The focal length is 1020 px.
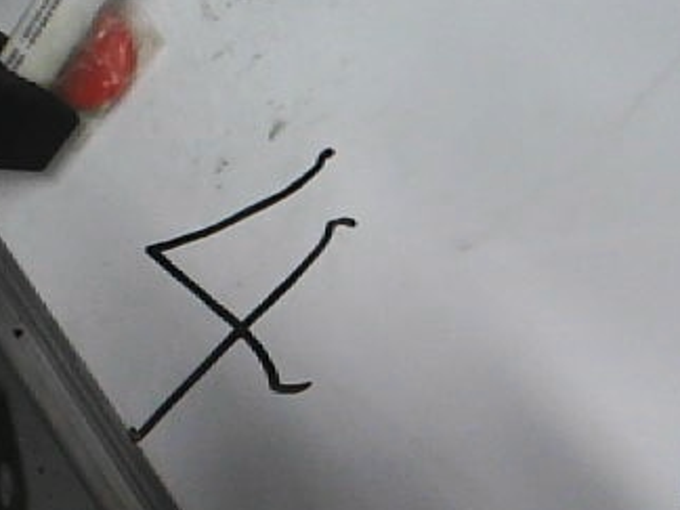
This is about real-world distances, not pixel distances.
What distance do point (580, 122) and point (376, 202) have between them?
55mm

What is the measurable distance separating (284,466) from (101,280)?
7.5cm

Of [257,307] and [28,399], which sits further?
[28,399]

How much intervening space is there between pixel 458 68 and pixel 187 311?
0.326 ft

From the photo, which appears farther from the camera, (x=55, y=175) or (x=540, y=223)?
(x=55, y=175)

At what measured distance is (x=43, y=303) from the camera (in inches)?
12.00

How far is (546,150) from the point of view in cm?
23.9

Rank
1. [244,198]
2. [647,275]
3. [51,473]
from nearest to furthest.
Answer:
[647,275], [244,198], [51,473]

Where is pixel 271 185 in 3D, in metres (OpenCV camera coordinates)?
(-0.018, -0.018, 0.270)

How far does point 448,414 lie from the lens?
25.3 cm

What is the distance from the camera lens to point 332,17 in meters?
0.260

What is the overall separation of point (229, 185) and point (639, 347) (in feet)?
0.370

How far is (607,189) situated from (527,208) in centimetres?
1.9

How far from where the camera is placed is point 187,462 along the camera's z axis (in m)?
0.285

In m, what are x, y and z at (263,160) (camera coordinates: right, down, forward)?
(-0.020, -0.025, 0.271)

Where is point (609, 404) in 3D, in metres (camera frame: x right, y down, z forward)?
(0.061, 0.034, 0.237)

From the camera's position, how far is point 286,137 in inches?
10.53

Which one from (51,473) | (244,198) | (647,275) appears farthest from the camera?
(51,473)

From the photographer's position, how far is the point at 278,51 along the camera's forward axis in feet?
0.876

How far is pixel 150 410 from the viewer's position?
0.950 feet

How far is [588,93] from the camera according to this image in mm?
234

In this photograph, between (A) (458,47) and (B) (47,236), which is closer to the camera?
(A) (458,47)

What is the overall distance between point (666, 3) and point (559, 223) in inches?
2.18
